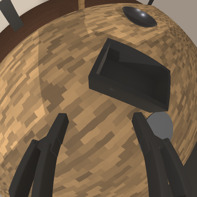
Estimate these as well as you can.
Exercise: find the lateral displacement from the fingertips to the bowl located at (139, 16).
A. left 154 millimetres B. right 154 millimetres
B
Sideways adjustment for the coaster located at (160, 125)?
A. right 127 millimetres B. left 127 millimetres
A
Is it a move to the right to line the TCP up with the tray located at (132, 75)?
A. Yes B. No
A
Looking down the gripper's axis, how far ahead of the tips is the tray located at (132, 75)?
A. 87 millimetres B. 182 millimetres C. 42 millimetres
A
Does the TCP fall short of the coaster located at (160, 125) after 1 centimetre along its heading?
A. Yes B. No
A
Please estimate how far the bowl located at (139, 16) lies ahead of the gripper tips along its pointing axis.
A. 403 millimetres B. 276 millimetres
B
